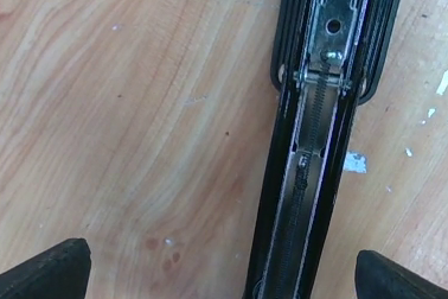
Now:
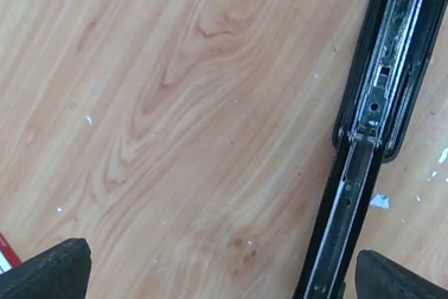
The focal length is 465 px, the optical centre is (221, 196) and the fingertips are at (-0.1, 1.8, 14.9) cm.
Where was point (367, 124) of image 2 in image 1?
[324, 58]
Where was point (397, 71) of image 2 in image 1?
out of view
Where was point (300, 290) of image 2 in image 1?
out of view
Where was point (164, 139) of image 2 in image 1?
[17, 101]
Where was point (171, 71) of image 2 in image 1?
out of view
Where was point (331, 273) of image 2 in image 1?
[289, 289]
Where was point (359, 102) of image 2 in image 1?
[309, 20]
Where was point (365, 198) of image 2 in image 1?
[331, 174]
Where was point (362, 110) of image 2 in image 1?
[313, 34]
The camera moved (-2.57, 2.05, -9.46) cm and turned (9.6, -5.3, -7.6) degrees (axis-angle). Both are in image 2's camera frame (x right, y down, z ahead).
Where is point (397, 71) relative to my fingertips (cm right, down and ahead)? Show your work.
In image 1: out of view, so can't triangulate
Estimated depth ≈ 23.0 cm
Right of the camera = (x - centre x) × depth / focal length = (397 - 221) × 23.0 / 465 = 8.7 cm
Down from the camera = (y - centre y) × depth / focal length = (71 - 196) × 23.0 / 465 = -6.2 cm
Offset = (right, down, depth) - fingertips = (8.7, -6.2, 23.0) - (-0.1, 1.8, 14.9) = (8.8, -8.0, 8.1) cm
Would the fingertips close on that exact spot? no
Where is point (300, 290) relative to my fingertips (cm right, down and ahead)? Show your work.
In image 1: out of view, so can't triangulate
Estimated depth ≈ 24.5 cm
Right of the camera = (x - centre x) × depth / focal length = (300 - 221) × 24.5 / 465 = 4.2 cm
Down from the camera = (y - centre y) × depth / focal length = (290 - 196) × 24.5 / 465 = 5.0 cm
Offset = (right, down, depth) - fingertips = (4.2, 5.0, 24.5) - (-0.1, 1.8, 14.9) = (4.3, 3.2, 9.6) cm
Would the fingertips close on that exact spot? no
